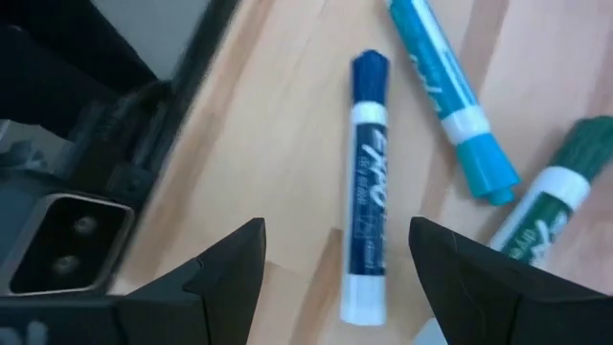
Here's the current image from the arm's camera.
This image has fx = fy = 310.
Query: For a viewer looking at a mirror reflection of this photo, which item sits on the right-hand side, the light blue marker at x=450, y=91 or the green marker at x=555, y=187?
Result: the light blue marker
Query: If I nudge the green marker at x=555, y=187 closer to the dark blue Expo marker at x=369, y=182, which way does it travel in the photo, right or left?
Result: left
